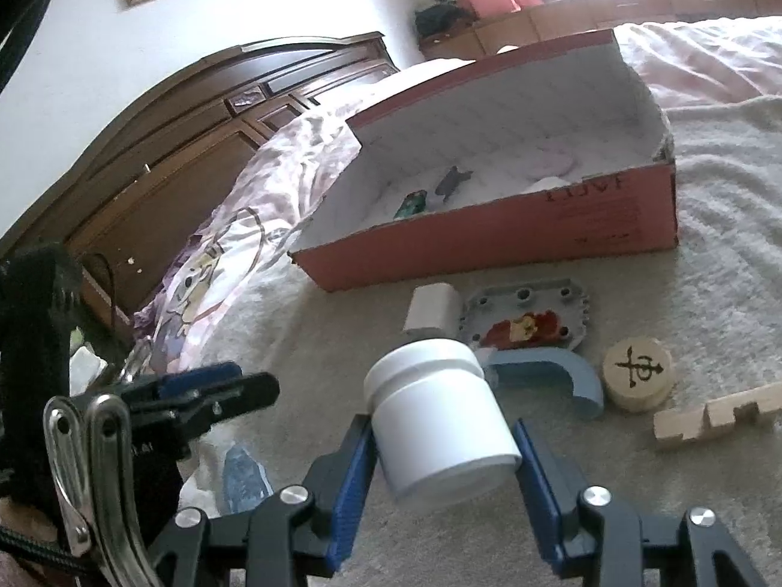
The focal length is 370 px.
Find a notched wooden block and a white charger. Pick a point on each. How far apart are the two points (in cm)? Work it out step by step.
Notched wooden block: pixel (739, 412), depth ≈ 10.1 cm
White charger: pixel (432, 307), depth ≈ 19.2 cm
Difference across the image ≈ 12.3 cm
Depth difference = 19.2 - 10.1 = 9.1 cm
Total distance = √(difference across the image² + depth difference²) = √(12.3² + 9.1²) = 15.3 cm
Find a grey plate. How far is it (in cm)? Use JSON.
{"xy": [526, 314], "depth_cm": 17.5}
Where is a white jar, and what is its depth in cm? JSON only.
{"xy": [438, 418], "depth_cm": 9.7}
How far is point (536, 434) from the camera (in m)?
0.099
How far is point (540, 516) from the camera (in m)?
0.077
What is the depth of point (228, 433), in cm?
25.8
